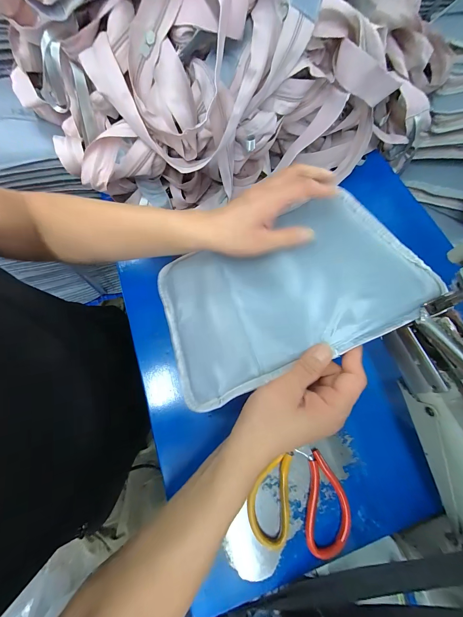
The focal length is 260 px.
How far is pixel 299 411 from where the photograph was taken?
22.8 centimetres

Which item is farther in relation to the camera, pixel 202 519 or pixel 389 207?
pixel 389 207

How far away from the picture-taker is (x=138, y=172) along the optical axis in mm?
375

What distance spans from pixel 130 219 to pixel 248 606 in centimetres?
45.5

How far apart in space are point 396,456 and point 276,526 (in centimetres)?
19.8

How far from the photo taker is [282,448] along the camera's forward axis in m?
0.229

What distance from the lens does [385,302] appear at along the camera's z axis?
0.847 feet

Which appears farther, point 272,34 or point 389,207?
point 389,207

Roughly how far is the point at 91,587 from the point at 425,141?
874mm

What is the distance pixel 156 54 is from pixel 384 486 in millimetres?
629

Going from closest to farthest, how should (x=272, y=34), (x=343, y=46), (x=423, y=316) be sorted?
(x=423, y=316)
(x=272, y=34)
(x=343, y=46)

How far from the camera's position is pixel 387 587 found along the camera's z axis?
24.3 centimetres

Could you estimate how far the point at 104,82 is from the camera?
0.296 metres

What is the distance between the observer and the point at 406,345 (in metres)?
0.259

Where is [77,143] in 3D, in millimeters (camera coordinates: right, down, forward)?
(-227, -243, 377)

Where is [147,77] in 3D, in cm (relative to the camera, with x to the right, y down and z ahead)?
(-10.1, -27.8, 30.9)

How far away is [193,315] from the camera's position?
1.102 feet

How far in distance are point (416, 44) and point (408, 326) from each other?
1.637ft

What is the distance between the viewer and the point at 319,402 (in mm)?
230

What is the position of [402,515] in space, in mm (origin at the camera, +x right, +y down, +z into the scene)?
(218, 265, 329)

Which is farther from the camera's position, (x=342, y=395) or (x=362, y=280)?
(x=362, y=280)

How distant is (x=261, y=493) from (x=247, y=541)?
0.166 ft

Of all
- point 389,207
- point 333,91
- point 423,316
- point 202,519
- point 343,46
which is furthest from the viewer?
point 389,207
